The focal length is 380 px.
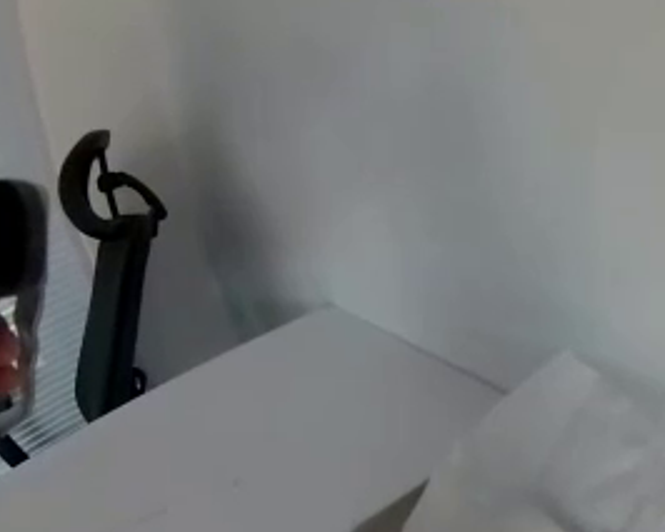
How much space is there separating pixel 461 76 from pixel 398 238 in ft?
0.435

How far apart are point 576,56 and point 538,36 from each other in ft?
0.077

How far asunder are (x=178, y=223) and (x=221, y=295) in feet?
0.652

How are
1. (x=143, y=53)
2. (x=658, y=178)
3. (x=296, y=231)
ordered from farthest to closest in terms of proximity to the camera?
(x=143, y=53)
(x=296, y=231)
(x=658, y=178)

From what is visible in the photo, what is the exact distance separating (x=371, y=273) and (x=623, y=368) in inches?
9.12

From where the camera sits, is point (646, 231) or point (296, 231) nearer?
point (646, 231)

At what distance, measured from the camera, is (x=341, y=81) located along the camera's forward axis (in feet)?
1.028

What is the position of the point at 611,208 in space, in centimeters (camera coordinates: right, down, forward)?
(13.2, -3.5, 15.6)

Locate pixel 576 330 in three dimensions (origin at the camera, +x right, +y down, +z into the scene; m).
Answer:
(0.139, 0.032, 0.186)

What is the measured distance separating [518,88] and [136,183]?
636mm

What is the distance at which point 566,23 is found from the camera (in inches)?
6.01

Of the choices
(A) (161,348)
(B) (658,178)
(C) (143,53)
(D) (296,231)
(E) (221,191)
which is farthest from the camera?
(A) (161,348)

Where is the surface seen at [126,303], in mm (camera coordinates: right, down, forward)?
(-275, 40, 492)

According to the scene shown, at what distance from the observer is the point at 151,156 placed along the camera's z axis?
0.869 meters

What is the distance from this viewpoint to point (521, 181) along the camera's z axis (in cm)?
19.9

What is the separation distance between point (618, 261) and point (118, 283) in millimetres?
547

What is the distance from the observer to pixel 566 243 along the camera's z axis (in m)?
0.182

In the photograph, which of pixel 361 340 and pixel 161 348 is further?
pixel 161 348

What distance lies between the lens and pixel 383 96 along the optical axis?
0.906ft

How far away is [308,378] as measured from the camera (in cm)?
31.7

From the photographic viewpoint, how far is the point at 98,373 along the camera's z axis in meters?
0.511

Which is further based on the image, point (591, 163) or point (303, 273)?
point (303, 273)

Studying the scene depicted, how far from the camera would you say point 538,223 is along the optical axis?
0.195m
